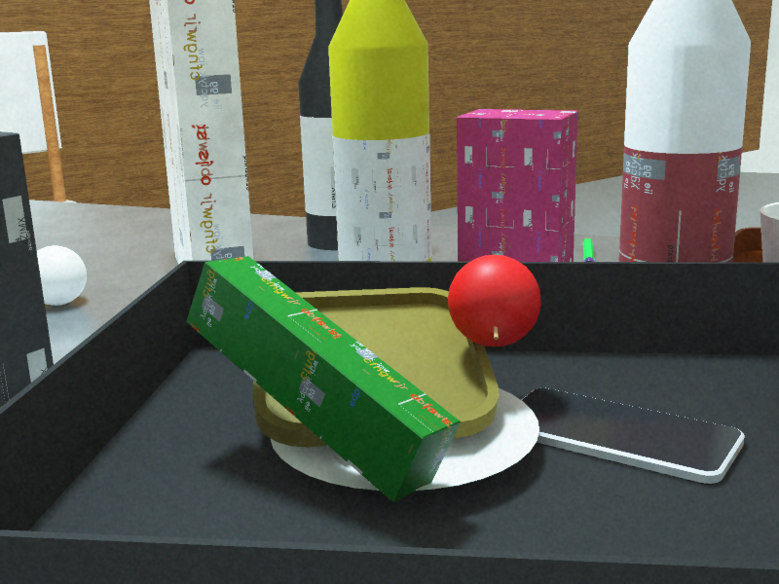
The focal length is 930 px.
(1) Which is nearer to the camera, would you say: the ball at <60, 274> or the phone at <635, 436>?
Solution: the phone
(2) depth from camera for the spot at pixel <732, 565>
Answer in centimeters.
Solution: 32.6 cm
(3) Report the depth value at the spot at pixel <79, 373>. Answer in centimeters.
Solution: 55.5 cm
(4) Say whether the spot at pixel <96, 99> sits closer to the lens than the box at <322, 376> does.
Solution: no
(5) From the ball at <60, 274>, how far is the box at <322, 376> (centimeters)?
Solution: 45.7 cm
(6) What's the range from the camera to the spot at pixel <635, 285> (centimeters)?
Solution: 70.2 cm
